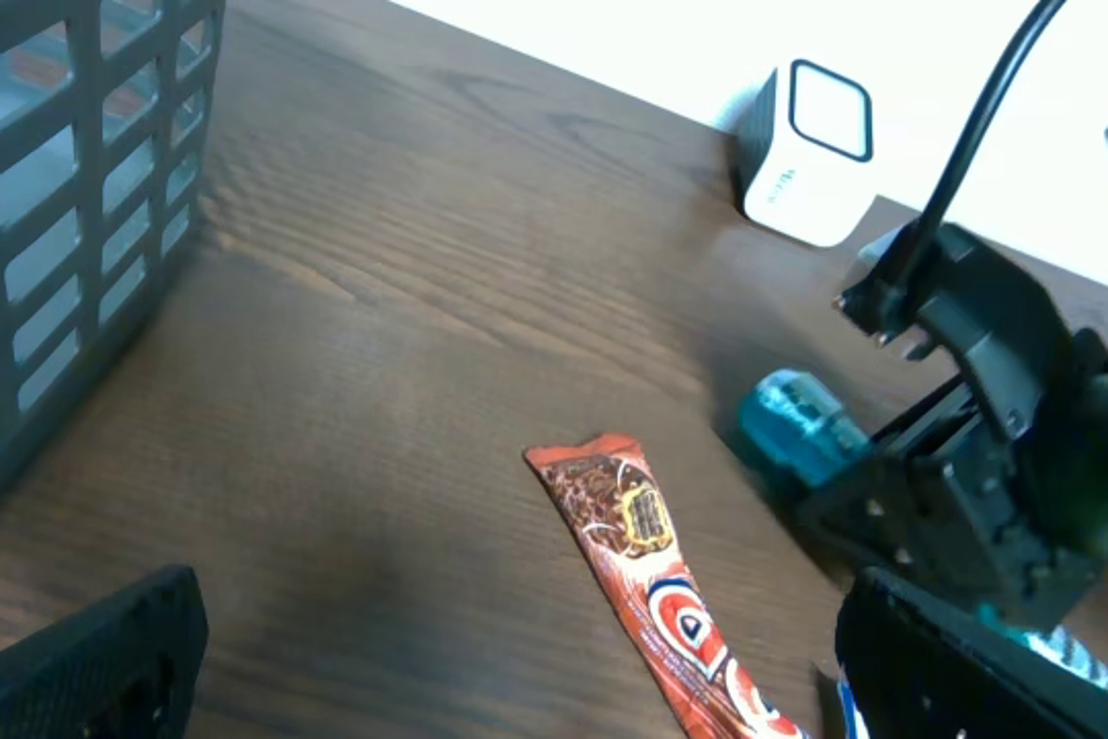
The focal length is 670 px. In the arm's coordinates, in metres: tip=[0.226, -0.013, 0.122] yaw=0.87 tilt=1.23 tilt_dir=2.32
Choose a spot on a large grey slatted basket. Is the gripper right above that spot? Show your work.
Large grey slatted basket: pixel (35, 99)
Spot straight below the gripper: below the image
Gap right in the image ≈ -0.099 m
Gap up in the image ≈ 0.083 m
Image right, in the arm's axes = (cos(yaw), sin(yaw)) = (cos(0.87), sin(0.87)) = (0.645, 0.764)
Image up, in the arm's axes = (-sin(yaw), cos(yaw)) = (-0.764, 0.645)
Move = gap right × image right + gap up × image up = -0.099 × (0.645, 0.764) + 0.083 × (-0.764, 0.645) = (-0.127, -0.022) m
New position = tip + move = (0.226, -0.013) + (-0.127, -0.022) = (0.099, -0.035) m
Length of the move = √((-0.127)² + (-0.022)²) = 0.129 m
Lined up (within 0.02 m)? 0.129 ≥ 0.02, so no
